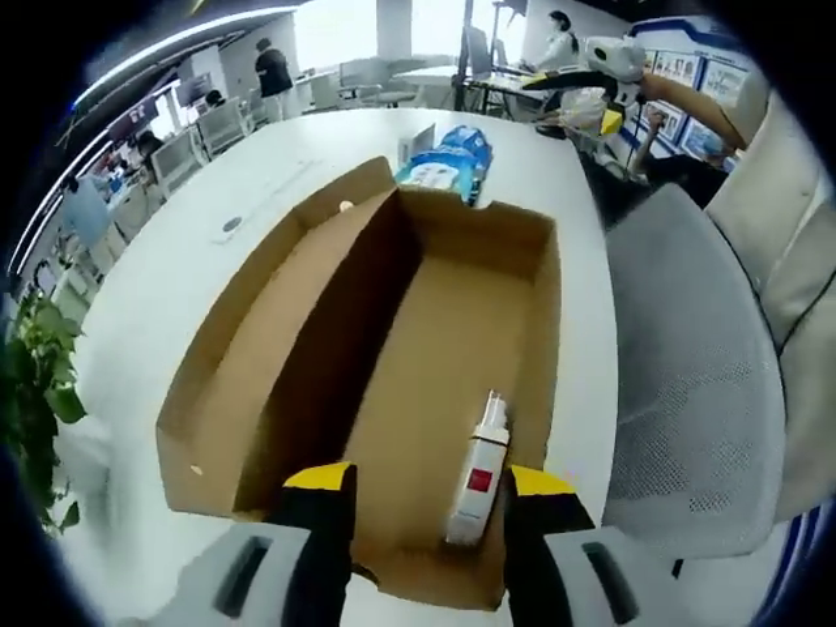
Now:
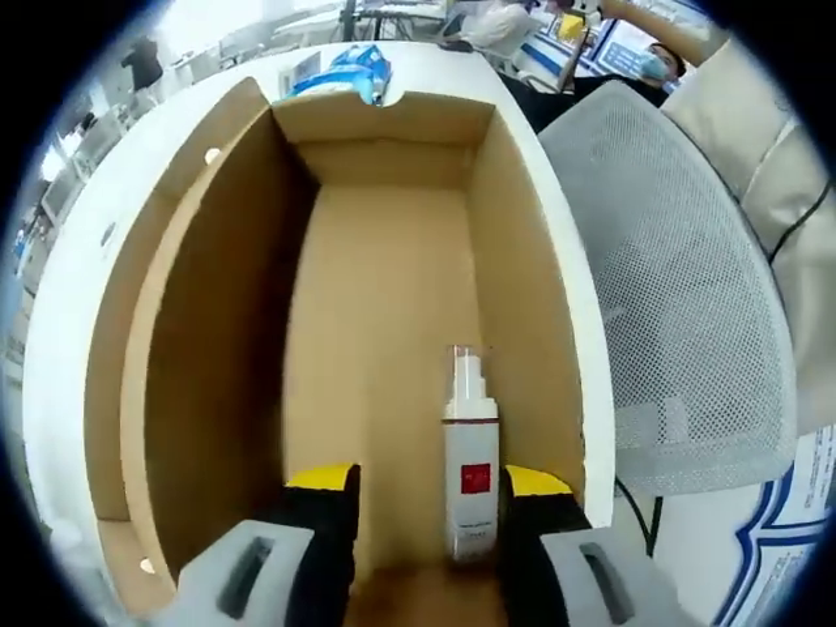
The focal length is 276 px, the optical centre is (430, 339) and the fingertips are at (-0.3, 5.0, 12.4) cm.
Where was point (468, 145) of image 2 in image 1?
[536, 247]
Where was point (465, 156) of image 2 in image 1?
[534, 255]
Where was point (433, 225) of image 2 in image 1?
[501, 304]
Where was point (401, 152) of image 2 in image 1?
[486, 243]
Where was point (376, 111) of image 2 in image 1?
[471, 212]
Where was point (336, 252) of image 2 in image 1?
[427, 307]
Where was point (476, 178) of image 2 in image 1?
[538, 275]
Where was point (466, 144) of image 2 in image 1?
[536, 246]
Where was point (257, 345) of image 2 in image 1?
[357, 355]
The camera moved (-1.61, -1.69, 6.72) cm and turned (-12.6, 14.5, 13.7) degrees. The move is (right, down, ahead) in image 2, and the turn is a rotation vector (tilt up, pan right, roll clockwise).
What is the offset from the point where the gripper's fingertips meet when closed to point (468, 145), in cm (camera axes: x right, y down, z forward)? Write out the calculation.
In image 1: (536, 247)
Lens distortion: too large to triangulate
Depth by eye ≈ 16.4 cm
Right of the camera ≈ 2.8 cm
Down from the camera ≈ -14.2 cm
From the fingertips = (right, down, depth) - fingertips = (2.8, -14.2, 16.4) - (-0.3, 5.0, 12.4) = (3.1, -19.2, 4.0) cm
Between the fingers? no
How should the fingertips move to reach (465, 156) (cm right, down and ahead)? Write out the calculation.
In image 1: (534, 255)
Lens distortion: too large to triangulate
Depth by eye ≈ 17.5 cm
Right of the camera ≈ 2.7 cm
Down from the camera ≈ -14.0 cm
From the fingertips = (right, down, depth) - fingertips = (2.7, -14.0, 17.5) - (-0.3, 5.0, 12.4) = (3.0, -19.0, 5.1) cm
Between the fingers? no
